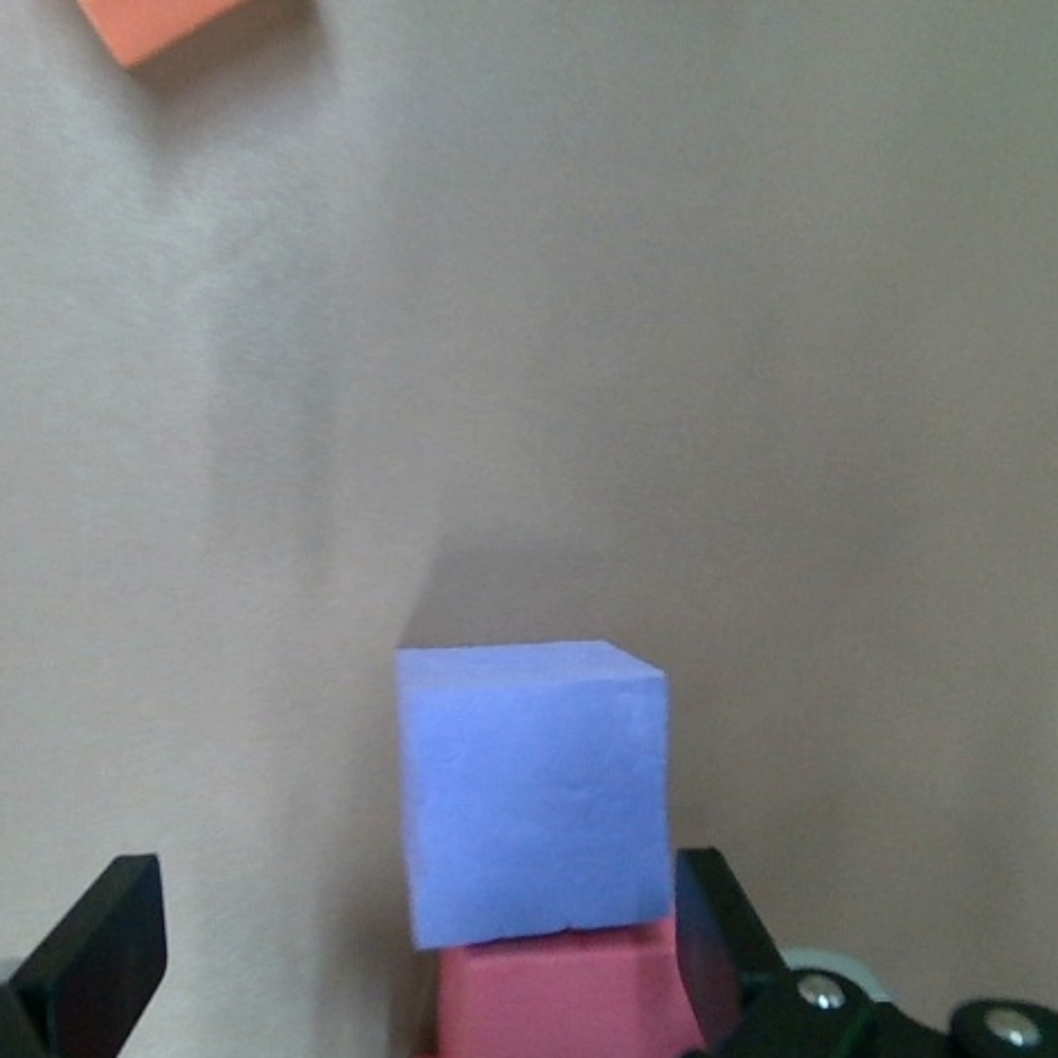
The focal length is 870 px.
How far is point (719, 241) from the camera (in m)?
0.26
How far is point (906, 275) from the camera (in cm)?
27.0
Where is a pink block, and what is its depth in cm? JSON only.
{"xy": [579, 1002], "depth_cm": 19.7}
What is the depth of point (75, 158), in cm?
23.5
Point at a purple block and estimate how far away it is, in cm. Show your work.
Position in the image: (534, 743)
Edges: (404, 799), (663, 789)
Size in the image = sqrt((663 - 404)^2 + (799 - 789)^2) = 259 px
True size ≈ 6.0 cm
Distance = focal length * true size / size in the image = 870 * 6.0 / 259 = 20.2 cm
